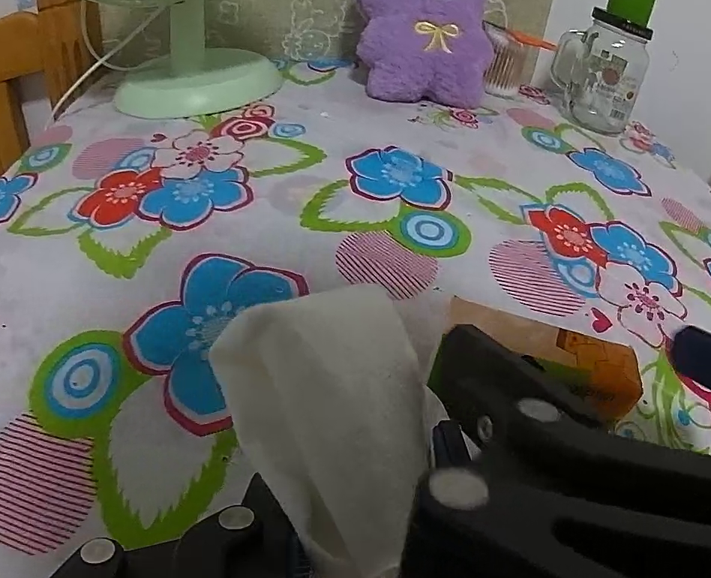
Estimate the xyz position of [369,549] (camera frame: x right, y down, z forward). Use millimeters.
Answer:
(2, 47, 74)

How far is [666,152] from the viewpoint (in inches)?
18.45

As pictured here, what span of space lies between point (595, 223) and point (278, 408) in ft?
1.00

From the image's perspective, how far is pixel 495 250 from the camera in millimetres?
264

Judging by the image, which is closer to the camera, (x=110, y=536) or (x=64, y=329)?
(x=110, y=536)

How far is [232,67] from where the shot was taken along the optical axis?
1.367ft

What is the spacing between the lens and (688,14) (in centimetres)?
46.4

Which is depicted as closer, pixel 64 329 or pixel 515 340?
pixel 515 340

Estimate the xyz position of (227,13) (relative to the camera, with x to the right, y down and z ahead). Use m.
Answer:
(-0.156, -0.333, 0.471)

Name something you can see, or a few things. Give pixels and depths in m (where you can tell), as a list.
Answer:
- tabletop [294,208]: 0.276 m
- white cloth [333,411]: 0.079 m
- glass jar [603,82]
- purple plush toy [422,21]: 0.389 m

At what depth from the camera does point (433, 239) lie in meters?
0.27

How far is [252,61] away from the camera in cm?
43.6

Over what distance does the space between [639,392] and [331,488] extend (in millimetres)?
109

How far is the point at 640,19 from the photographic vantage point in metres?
0.37

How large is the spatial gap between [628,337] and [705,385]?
94 mm

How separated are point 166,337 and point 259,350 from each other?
13.4 cm

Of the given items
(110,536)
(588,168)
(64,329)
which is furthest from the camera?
(588,168)

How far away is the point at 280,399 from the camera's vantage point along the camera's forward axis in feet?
0.26
